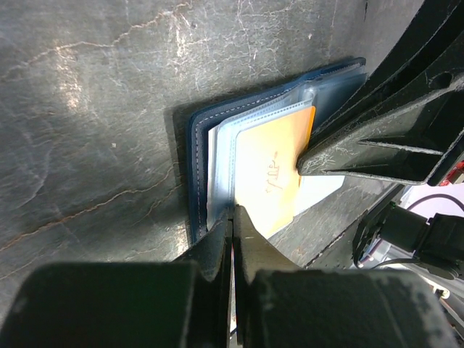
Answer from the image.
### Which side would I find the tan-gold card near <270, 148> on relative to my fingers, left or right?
right

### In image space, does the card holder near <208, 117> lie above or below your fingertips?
above

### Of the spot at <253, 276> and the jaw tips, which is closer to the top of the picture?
the jaw tips

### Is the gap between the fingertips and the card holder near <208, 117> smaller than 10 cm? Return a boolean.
true

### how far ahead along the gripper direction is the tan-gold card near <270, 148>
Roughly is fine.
2 cm

